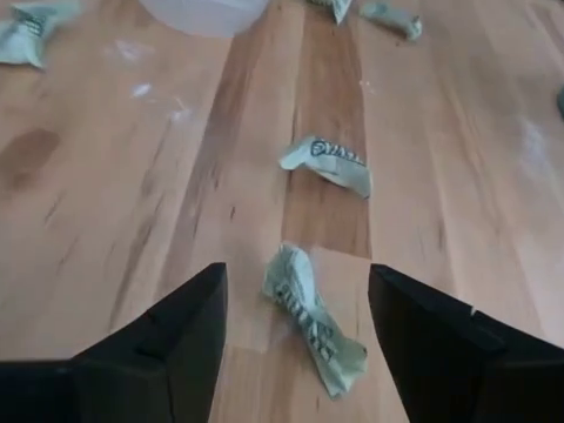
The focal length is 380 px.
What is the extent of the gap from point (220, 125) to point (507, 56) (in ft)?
0.97

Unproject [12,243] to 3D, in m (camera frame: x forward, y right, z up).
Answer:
(0.129, -0.095, -0.011)

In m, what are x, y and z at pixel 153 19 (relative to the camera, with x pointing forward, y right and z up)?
(0.222, -0.076, 0.114)

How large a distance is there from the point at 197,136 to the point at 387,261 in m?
0.11

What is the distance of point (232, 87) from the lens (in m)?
0.21

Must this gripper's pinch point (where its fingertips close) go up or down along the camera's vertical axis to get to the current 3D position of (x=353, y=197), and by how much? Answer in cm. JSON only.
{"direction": "up", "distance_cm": 2.6}

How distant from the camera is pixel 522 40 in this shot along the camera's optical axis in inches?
14.98

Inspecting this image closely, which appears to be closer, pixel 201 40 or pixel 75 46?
pixel 75 46

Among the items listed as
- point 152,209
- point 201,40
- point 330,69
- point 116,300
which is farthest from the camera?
point 330,69

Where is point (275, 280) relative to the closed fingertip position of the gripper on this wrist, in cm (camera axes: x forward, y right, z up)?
(3.8, -0.8, -0.8)

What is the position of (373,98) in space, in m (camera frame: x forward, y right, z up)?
(0.247, 0.058, 0.072)

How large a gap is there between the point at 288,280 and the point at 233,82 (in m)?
0.12

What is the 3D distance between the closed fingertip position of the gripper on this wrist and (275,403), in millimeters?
51

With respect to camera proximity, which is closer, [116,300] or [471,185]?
[116,300]

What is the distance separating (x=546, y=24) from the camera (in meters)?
0.43

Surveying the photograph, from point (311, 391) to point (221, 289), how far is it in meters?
0.07

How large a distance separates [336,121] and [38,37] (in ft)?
0.53

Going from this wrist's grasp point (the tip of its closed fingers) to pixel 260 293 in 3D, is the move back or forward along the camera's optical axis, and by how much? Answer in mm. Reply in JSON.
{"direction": "forward", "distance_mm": 40}

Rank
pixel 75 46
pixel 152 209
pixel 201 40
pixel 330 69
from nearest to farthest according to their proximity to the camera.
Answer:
1. pixel 152 209
2. pixel 75 46
3. pixel 201 40
4. pixel 330 69

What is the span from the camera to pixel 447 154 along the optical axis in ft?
0.78

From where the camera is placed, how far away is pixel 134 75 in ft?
0.63

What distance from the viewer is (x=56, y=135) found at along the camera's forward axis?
0.521 ft

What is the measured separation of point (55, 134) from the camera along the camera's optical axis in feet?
0.52

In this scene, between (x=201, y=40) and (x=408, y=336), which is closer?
(x=408, y=336)

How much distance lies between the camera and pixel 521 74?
1.104ft

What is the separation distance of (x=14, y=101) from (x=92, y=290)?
3.80 inches

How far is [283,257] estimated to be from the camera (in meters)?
0.15
